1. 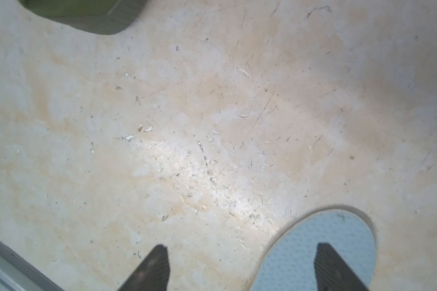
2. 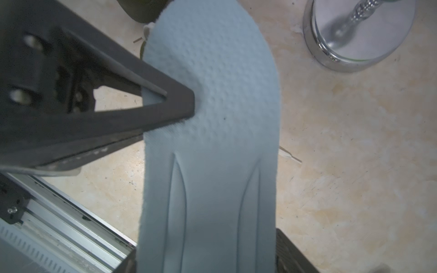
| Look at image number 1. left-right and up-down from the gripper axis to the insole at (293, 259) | 4.0 centimetres right / 10.2 centimetres down. |
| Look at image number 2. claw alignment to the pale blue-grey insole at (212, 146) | 0.2 centimetres left / 5.2 centimetres up. |
